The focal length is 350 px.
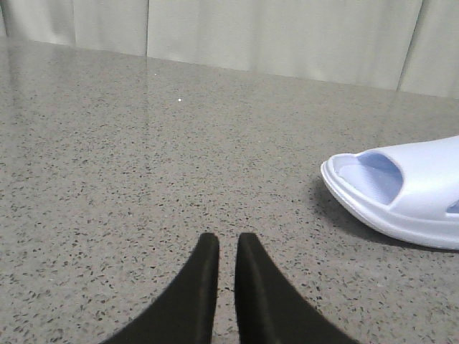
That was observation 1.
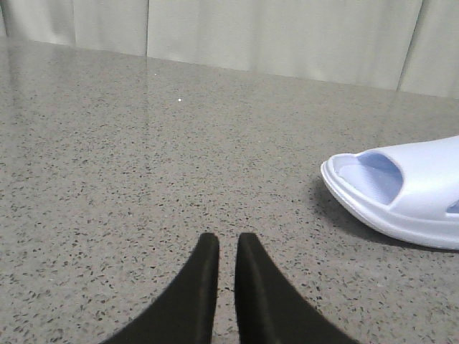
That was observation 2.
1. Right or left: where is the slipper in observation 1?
right
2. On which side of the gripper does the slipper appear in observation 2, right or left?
right
